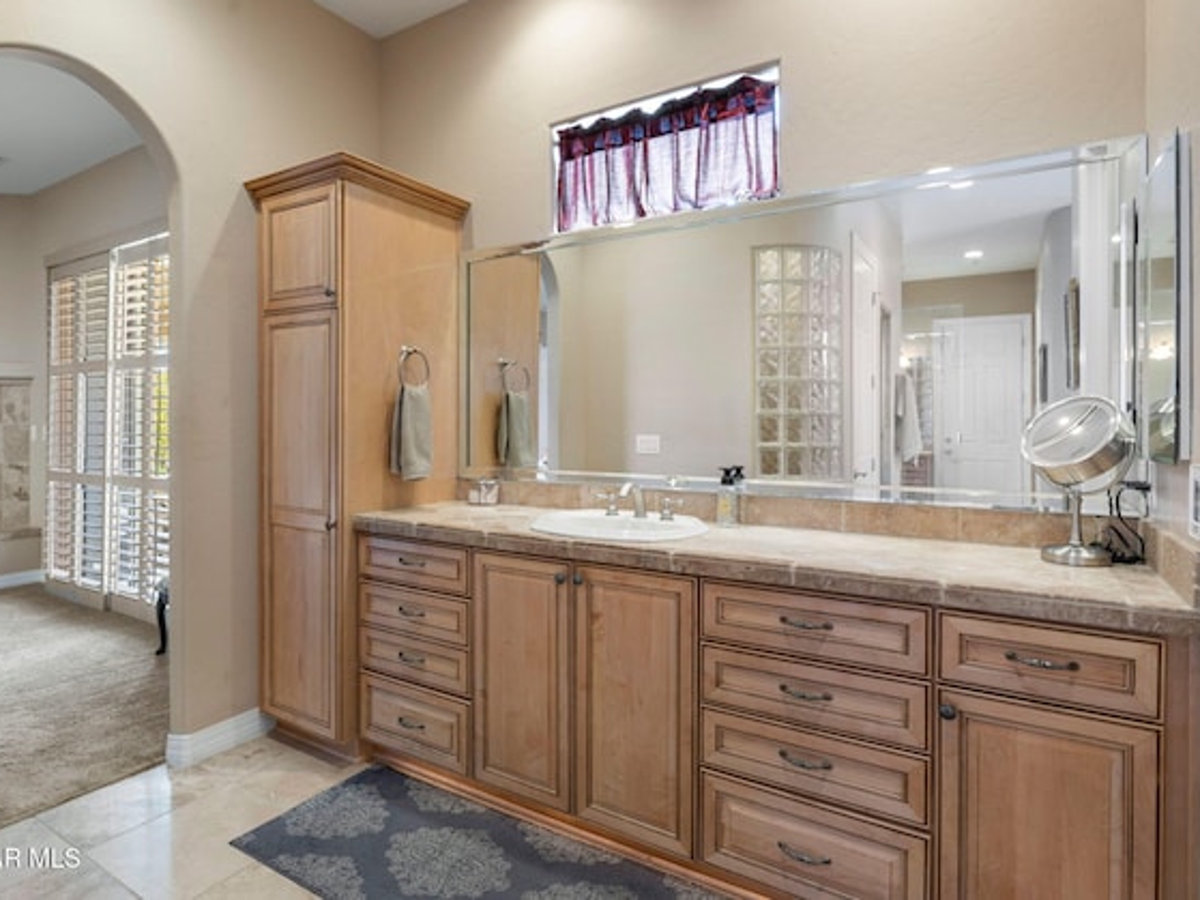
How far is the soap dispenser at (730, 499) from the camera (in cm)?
240.6
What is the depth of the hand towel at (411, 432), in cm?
268.5
